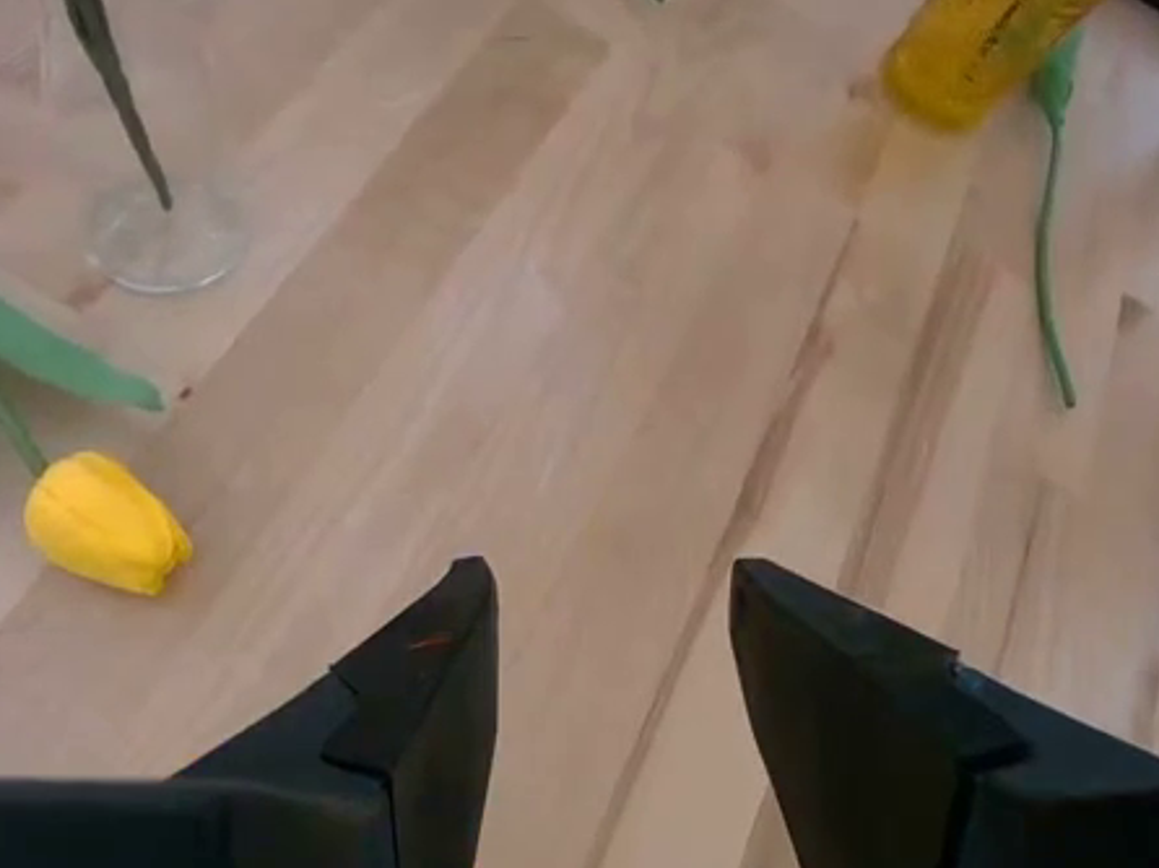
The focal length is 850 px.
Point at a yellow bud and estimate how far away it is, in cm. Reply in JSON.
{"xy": [105, 526], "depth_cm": 23.5}
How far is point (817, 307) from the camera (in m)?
0.365
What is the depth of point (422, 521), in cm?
28.6
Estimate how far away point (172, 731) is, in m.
0.243
